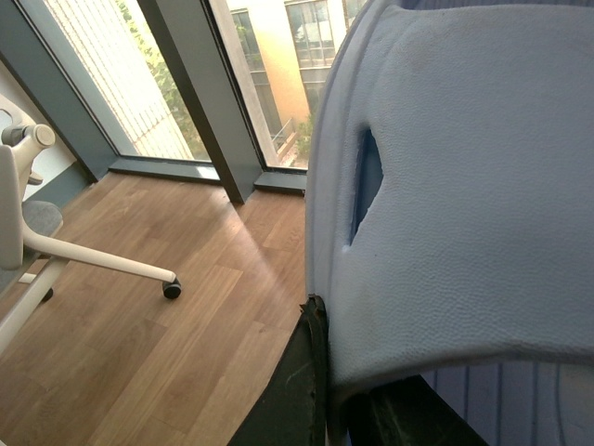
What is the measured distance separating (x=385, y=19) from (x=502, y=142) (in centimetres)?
5.1

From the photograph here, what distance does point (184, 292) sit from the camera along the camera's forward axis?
39.31 inches

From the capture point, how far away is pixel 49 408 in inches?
32.69

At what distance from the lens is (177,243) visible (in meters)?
1.168

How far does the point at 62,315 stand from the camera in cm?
104.5

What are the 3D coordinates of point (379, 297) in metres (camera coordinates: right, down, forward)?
(0.015, 0.013, 0.069)

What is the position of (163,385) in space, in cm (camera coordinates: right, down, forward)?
(-28.8, 34.0, 79.9)

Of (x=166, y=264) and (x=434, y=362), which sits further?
(x=166, y=264)

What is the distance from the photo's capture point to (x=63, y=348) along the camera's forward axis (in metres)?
0.948

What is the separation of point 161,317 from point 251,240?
32.3 centimetres

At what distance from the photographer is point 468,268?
61mm

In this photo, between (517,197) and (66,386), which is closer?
(517,197)

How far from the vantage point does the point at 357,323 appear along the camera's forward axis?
0.233 ft

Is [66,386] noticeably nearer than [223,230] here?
Yes

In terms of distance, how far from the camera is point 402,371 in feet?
0.205

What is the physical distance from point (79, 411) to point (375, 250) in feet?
3.178

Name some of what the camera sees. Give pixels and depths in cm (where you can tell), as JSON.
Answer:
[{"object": "white office chair", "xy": [95, 257]}, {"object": "pale blue slide", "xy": [464, 203], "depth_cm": 6.4}]

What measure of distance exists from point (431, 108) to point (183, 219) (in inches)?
49.55
